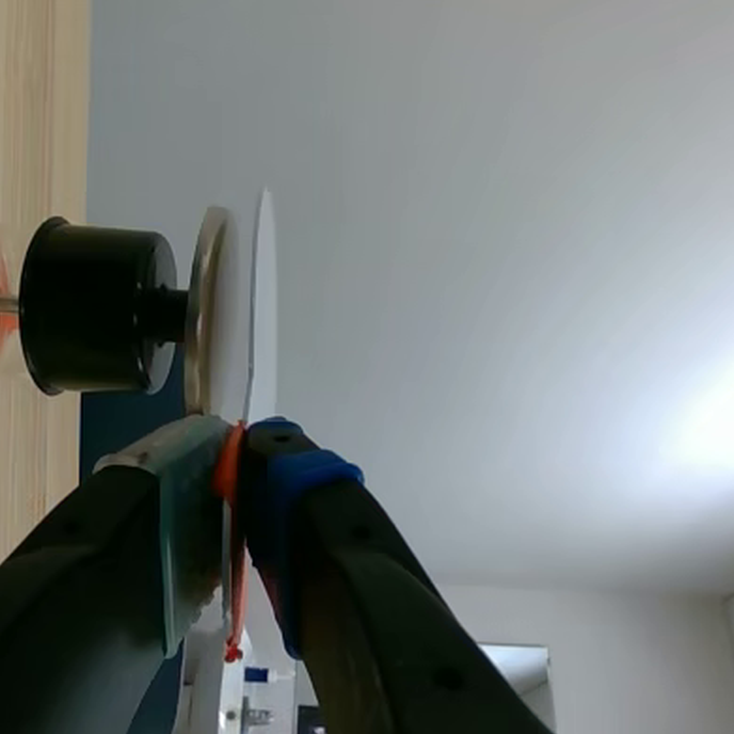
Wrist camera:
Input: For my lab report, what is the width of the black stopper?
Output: I'd put it at 3.4 cm.
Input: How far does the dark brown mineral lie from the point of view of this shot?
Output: I don't see any dark brown mineral in this image.
